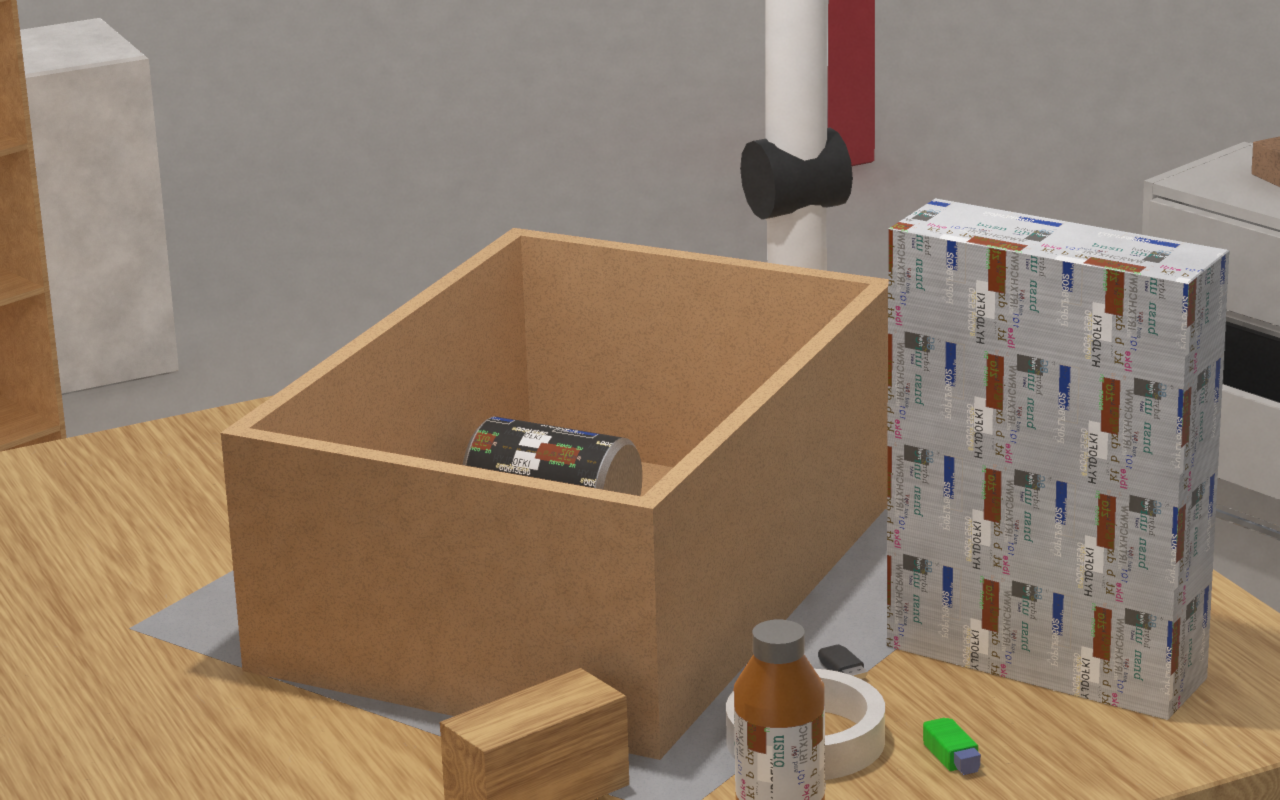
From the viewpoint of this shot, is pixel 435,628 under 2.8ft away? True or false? false
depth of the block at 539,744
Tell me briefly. Depth: 5.8ft.
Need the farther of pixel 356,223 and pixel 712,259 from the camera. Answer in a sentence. Pixel 356,223, it's more distant.
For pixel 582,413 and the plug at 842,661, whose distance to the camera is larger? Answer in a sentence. Pixel 582,413 is farther.
